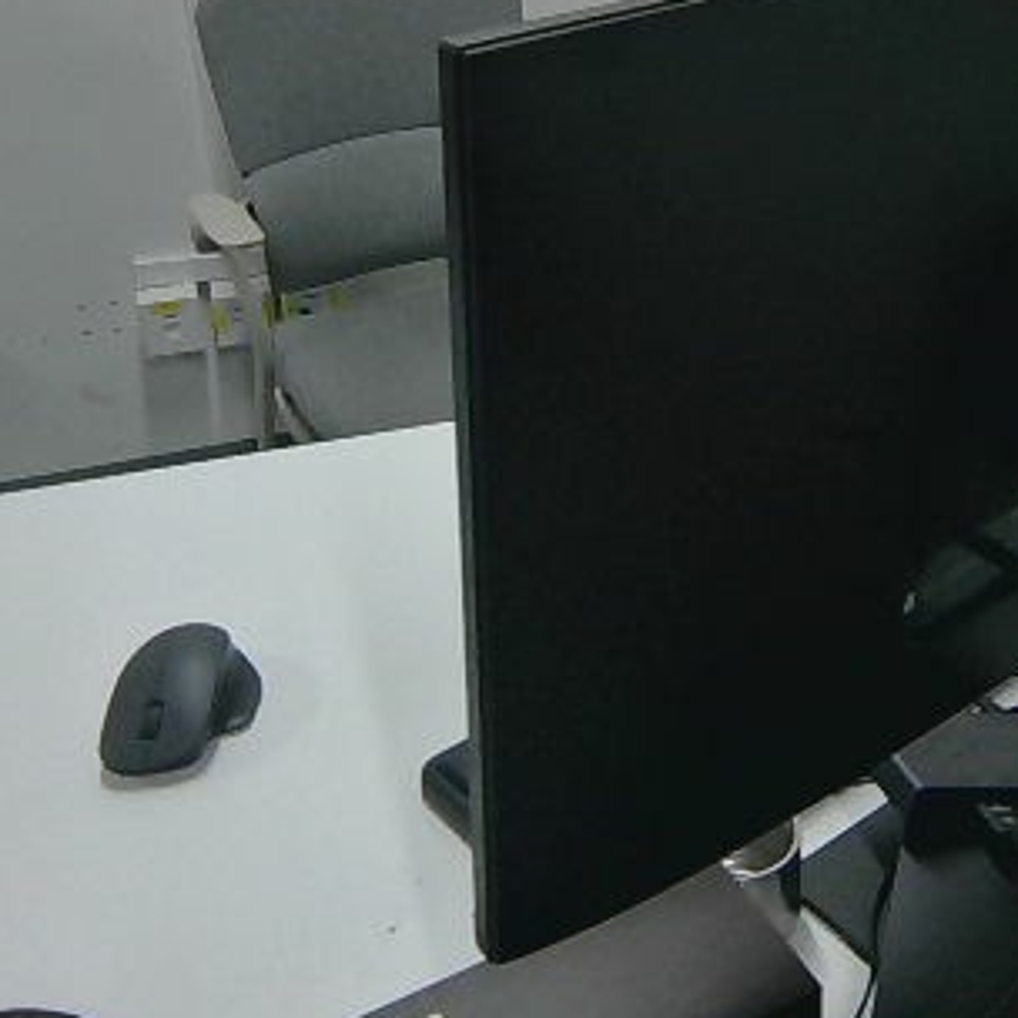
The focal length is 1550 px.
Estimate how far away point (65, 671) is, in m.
0.875
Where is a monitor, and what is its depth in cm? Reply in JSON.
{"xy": [828, 359], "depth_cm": 48.9}
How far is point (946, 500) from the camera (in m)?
0.557
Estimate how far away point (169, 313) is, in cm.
227.4
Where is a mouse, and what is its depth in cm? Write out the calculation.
Location: (189, 688)
Endpoints: (102, 750), (239, 653)
Apparent size = √((239 − 102)² + (750 − 653)²) = 168 px
Actual size ≈ 8.4 cm
Distance = focal length × actual size ÷ apparent size = 1550 × 8.4 ÷ 168 = 77.5 cm
